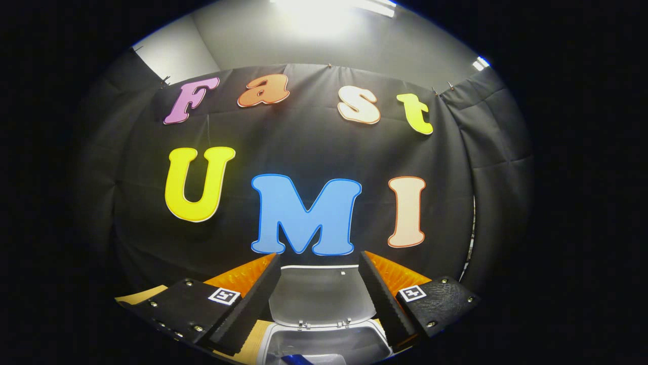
Check the photo: how much farther is the surface at <421, 190> than the surface at <303, 243>? (in centimeters) Round it. Just the number.
8
Estimate the true distance between the surface at <303, 243> and the surface at <276, 212>. (in centimeters) Round it. Just the number.
14
What's the z-distance of the surface at <221, 185> from the camera? (in centimeters) Round it. Just the number.
45
Distance of the surface at <345, 198> from the lens? (in centimeters) Round it. Just the number.
51
If I'm looking through this camera, how far away is the surface at <276, 212>? (in centimeters) Round it. Just the number.
48
What's the camera's distance to the surface at <423, 160>? (in centimeters) Round it. Just the number.
58
